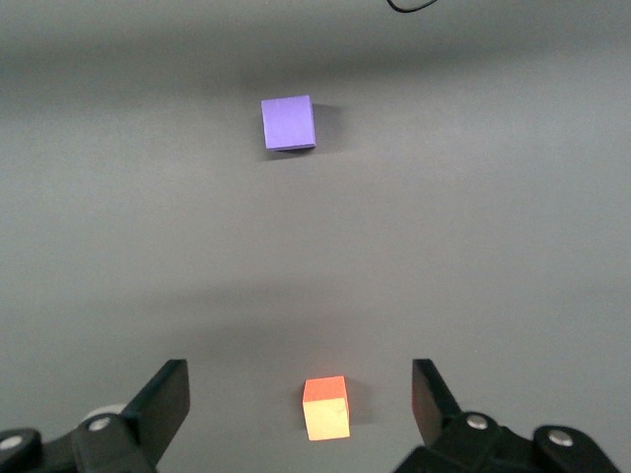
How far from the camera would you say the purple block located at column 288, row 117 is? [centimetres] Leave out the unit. 48.6
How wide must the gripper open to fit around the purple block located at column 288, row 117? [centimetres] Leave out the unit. 6.2
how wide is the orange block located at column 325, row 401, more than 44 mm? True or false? true
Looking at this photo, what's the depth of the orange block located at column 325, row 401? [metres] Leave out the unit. 0.540
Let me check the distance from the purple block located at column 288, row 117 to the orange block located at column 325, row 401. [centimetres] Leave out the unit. 39.3
